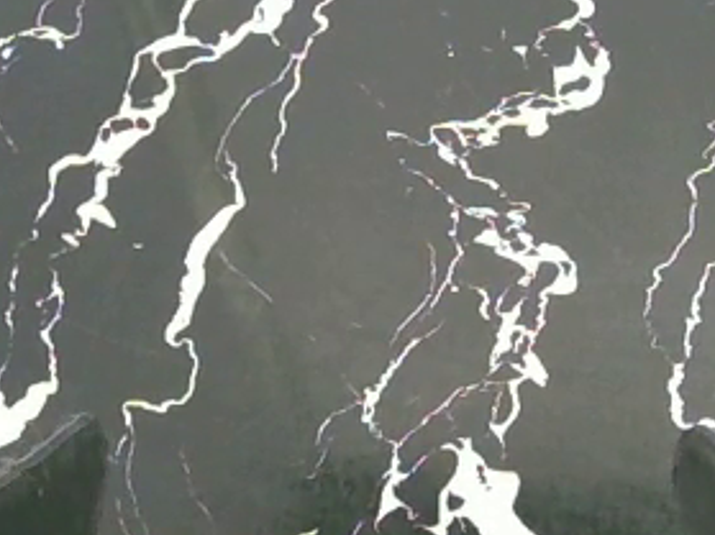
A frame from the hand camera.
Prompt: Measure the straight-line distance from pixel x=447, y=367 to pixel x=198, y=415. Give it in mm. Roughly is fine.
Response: approx 65mm

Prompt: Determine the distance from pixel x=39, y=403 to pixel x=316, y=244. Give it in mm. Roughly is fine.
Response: Estimated: 86mm.

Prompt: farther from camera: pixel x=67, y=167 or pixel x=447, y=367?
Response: Pixel x=67, y=167, by depth.

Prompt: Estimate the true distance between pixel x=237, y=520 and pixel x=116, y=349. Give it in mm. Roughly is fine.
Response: That's roughly 62mm.

